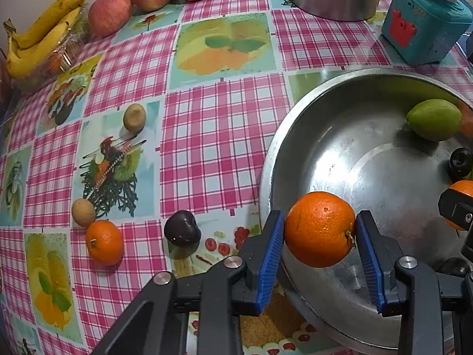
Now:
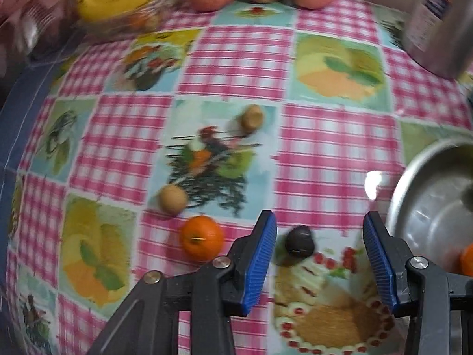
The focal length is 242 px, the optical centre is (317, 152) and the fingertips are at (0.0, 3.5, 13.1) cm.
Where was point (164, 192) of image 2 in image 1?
[74, 207]
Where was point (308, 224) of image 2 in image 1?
[193, 209]
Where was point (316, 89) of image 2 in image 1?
[196, 71]
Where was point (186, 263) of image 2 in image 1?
[103, 271]
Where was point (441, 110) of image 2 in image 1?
[345, 53]
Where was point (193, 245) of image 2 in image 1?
[93, 249]
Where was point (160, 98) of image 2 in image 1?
[72, 126]
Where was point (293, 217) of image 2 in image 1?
[180, 204]
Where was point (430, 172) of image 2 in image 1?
[326, 118]
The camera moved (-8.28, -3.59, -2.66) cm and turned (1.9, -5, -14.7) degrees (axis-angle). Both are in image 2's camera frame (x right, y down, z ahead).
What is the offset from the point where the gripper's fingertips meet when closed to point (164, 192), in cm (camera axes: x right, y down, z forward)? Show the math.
Same point in image 1: (74, 207)
Lens distortion: too large to triangulate
Estimated depth ≈ 17.3 cm
Right of the camera ≈ -12.9 cm
Down from the camera ≈ 3.3 cm
From the fingertips = (right, down, depth) - fingertips = (-12.9, 3.3, 17.3) - (0.0, 3.5, 13.1) = (-12.9, -0.2, 4.2) cm
Between the fingers? no
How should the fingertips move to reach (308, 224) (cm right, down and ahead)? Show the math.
Same point in image 1: (193, 209)
Lens distortion: too large to triangulate
Estimated depth ≈ 20.4 cm
Right of the camera = (x - centre x) · depth / focal length = (308 - 317) · 20.4 / 242 = -0.8 cm
Down from the camera = (y - centre y) · depth / focal length = (224 - 152) · 20.4 / 242 = 6.1 cm
From the fingertips = (right, down, depth) - fingertips = (-0.8, 6.1, 20.4) - (0.0, 3.5, 13.1) = (-0.8, 2.6, 7.3) cm
Between the fingers? no
